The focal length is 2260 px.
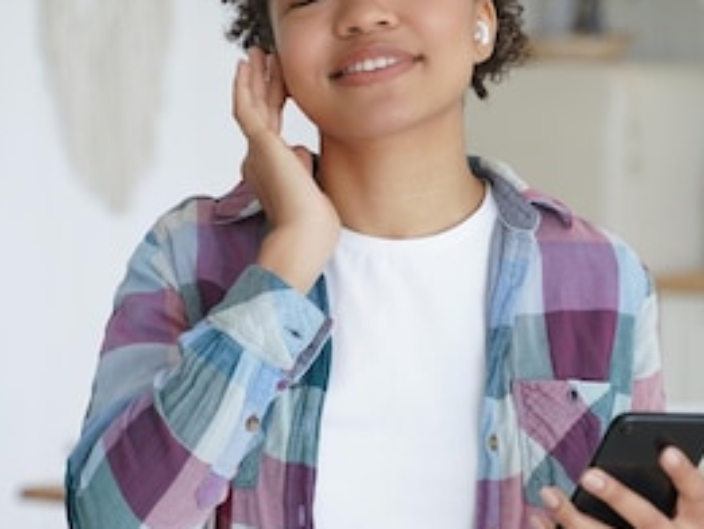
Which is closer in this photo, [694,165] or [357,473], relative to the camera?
[357,473]

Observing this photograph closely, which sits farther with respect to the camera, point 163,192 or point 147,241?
point 163,192

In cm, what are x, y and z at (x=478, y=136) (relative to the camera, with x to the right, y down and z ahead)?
(32, -33, 584)

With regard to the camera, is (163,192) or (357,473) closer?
(357,473)

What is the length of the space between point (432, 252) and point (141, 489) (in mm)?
272

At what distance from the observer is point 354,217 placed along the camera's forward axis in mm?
1529

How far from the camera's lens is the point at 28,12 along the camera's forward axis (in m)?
4.91

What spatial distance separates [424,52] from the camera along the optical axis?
1.48 m

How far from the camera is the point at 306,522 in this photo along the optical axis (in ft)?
4.78

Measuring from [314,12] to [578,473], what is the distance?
356 mm

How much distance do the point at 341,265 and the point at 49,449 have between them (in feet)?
11.8

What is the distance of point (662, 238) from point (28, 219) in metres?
1.68

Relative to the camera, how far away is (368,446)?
1476 mm

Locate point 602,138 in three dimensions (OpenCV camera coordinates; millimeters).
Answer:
(610, -305, 5556)

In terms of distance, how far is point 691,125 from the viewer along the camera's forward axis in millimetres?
5819

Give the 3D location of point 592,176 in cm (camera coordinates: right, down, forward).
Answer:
(59, -21, 558)

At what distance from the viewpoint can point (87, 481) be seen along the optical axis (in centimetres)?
141

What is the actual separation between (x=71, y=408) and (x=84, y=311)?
0.22 m

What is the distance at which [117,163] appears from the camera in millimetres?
5116

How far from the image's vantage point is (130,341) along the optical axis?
58.2 inches

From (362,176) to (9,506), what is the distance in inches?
140
